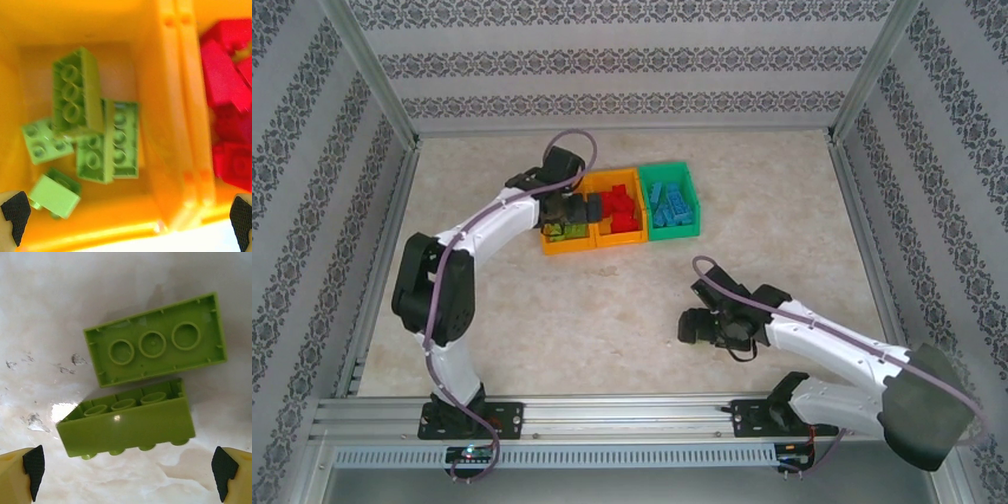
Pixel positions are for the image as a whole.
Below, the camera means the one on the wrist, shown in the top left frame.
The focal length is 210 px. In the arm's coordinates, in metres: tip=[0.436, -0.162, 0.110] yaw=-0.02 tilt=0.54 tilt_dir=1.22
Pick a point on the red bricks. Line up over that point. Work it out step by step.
Red bricks: pixel (236, 100)
Spot straight below the gripper: (112, 177)
Gap right in the picture ≈ 0.099 m
Gap up in the picture ≈ 0.061 m
Picture right, in the arm's axes = (cos(yaw), sin(yaw)) = (cos(-0.02), sin(-0.02)) = (1.000, -0.020)
Picture up, in the arm's axes = (-sin(yaw), cos(yaw)) = (0.020, 1.000)
Move = gap right × picture right + gap up × picture up = 0.099 × (1.000, -0.020) + 0.061 × (0.020, 1.000) = (0.100, 0.059) m
Target = tip + move = (0.436, -0.162) + (0.100, 0.059) = (0.536, -0.103) m
Length of the move = √(0.100² + 0.059²) = 0.116 m
Lined up already (within 0.02 m)? 0.116 ≥ 0.02, so no
